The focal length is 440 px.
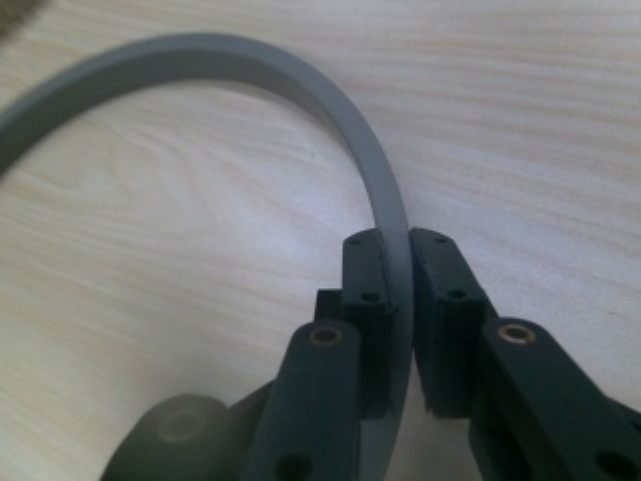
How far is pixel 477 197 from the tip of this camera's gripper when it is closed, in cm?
3.9

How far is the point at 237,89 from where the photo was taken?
0.169 m

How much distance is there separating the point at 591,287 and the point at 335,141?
0.297 feet

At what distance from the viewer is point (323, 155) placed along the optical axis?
149 millimetres

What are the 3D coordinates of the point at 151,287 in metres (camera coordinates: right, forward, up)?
(-0.058, 0.155, -0.016)

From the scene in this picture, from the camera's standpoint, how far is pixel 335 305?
0.289ft

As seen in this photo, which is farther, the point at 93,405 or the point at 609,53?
the point at 93,405

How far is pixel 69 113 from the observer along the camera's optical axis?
19.3 centimetres

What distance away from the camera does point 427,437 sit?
110 mm

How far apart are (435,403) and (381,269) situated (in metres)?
0.027

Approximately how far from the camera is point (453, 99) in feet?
0.460

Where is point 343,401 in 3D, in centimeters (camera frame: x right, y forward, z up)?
(0.3, 5.6, -2.1)

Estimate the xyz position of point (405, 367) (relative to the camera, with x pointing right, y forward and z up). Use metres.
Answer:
(0.018, 0.089, -0.026)

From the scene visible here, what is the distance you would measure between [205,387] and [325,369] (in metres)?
0.088

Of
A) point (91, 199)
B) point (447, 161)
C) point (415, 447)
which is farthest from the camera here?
point (91, 199)

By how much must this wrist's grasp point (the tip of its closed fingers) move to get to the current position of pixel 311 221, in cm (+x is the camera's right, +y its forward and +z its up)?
(-2.1, 3.2, 1.2)

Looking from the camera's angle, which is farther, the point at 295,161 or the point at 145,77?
the point at 145,77

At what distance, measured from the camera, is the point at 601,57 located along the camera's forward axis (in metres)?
0.129

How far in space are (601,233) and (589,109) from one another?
4.0cm

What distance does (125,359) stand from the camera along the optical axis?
0.150m

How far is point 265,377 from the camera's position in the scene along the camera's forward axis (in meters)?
0.133

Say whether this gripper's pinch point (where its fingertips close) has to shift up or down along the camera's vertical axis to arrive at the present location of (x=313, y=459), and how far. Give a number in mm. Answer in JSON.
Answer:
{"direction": "down", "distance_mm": 17}

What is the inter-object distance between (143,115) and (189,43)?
0.114 feet

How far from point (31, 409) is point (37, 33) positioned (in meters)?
0.174

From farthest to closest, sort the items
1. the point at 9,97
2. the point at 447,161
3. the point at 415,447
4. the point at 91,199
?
the point at 9,97 → the point at 91,199 → the point at 447,161 → the point at 415,447

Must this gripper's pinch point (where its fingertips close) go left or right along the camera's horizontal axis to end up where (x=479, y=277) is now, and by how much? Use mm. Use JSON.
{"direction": "right", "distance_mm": 28}

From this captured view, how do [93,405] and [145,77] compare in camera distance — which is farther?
[145,77]
